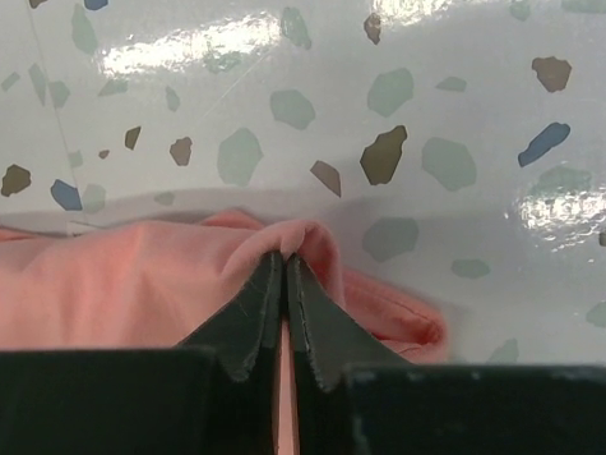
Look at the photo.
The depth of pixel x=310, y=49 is 15.4 centimetres.
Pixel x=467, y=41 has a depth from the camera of 14.2 centimetres.
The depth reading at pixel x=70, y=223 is 20.3 centimetres.
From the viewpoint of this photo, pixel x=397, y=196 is 16.2 centimetres away.
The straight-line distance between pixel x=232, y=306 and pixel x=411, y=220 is 8.1 centimetres.
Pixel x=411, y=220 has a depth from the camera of 16.4 centimetres.
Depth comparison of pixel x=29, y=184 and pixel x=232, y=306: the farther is pixel x=29, y=184.
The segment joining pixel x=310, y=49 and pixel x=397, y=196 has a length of 5.4 centimetres.
